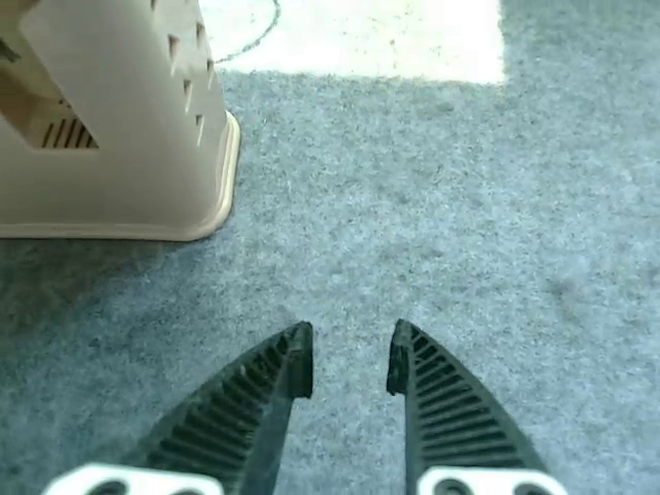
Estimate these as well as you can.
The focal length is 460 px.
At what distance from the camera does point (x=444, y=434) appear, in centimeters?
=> That's 8.4 cm.
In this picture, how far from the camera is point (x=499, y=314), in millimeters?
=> 184 mm from the camera.
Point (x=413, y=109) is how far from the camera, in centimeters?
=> Maybe 23.4 cm.
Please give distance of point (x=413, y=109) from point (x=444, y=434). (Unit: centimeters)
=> The distance is about 18.3 cm.
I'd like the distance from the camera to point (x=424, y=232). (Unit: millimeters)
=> That's 201 mm.
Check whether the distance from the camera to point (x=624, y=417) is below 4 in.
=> No.
